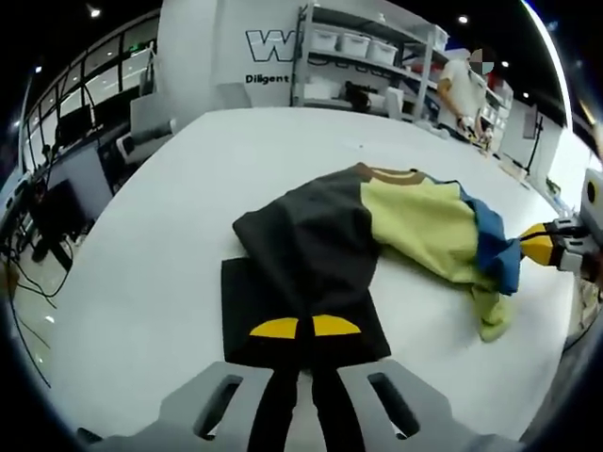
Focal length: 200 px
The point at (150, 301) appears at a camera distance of 12 cm.
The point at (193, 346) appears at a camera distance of 10 cm.
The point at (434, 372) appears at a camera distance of 9 cm.
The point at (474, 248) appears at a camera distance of 13 cm.
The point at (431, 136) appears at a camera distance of 80 cm.
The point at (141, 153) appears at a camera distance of 123 cm.
